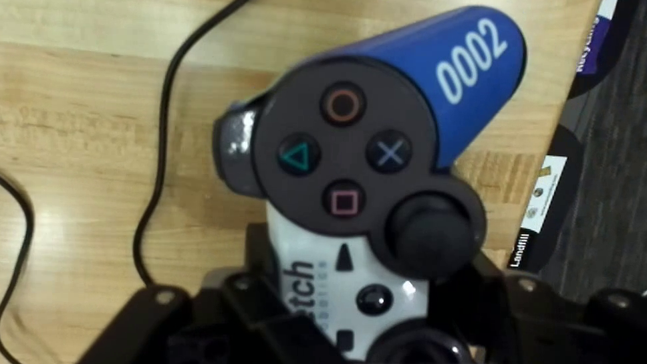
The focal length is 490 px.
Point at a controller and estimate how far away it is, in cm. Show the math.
Location: (341, 146)
Endpoints: (340, 47), (455, 270)
Span in pixels = sqrt((455 - 340)**2 + (270 - 47)**2) = 251 px
Physical span ~ 6.5 cm
Depth = focal length * physical span / span in pixels = 490 * 6.5 / 251 = 12.7 cm
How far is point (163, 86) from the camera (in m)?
0.214
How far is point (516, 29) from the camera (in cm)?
14.5
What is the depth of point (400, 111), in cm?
12.3
